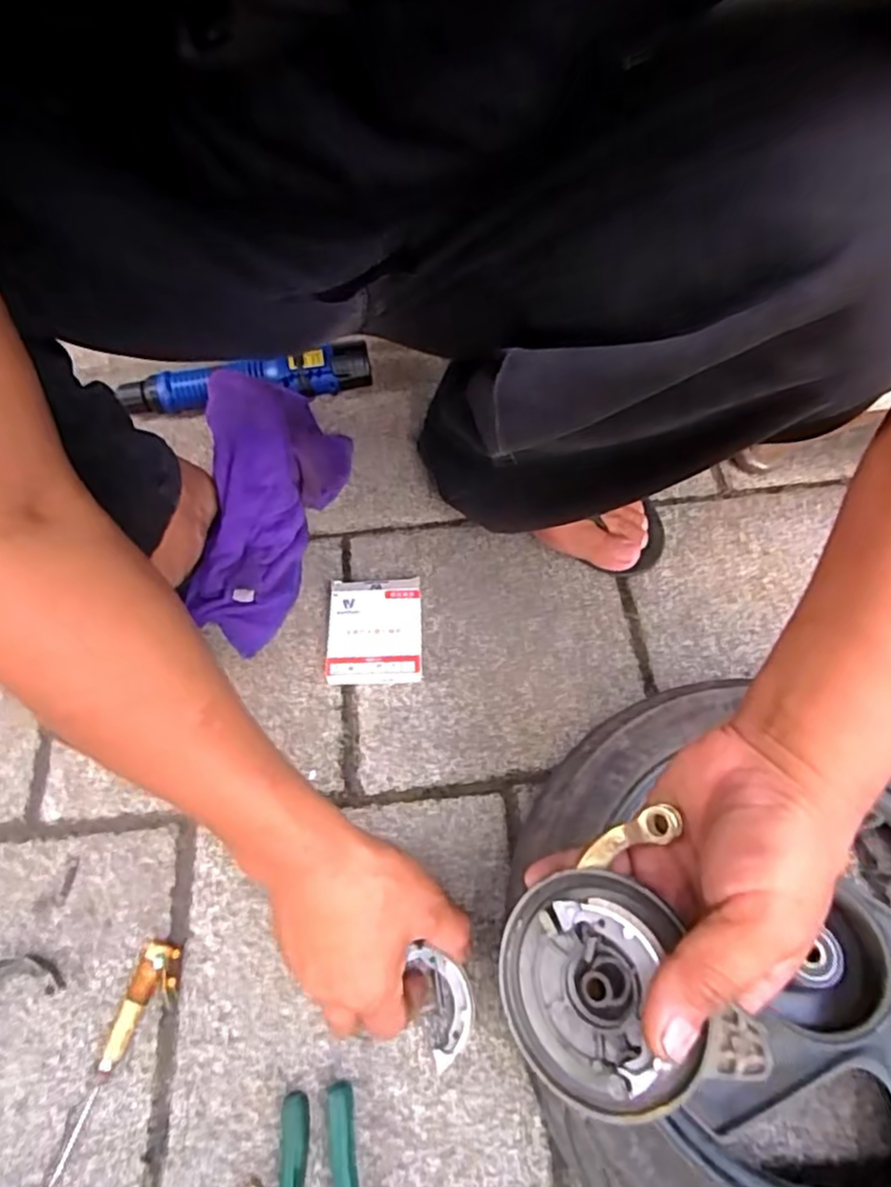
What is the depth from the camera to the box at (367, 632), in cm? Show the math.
Edges: (373, 581), (373, 685)
Real span across the view ≈ 9.0 cm
Span in pixels = 685 - 581 = 104 px
Focal length ≈ 660 px
Distance = focal length × real span / span in pixels = 660 × 9.0 / 104 = 57.1 cm
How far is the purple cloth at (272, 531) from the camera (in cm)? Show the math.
Edges: (283, 387), (248, 658)
Real span across the view ≈ 25.6 cm
Span in pixels = √((283 - 248)² + (658 - 387)²) = 273 px
Distance = focal length × real span / span in pixels = 660 × 25.6 / 273 = 61.9 cm
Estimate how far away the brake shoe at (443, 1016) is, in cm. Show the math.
Edges: (415, 942), (452, 1065)
Real span across the view ≈ 8.4 cm
Span in pixels = √((452 - 415)² + (1065 - 942)²) = 128 px
Distance = focal length × real span / span in pixels = 660 × 8.4 / 128 = 43.3 cm
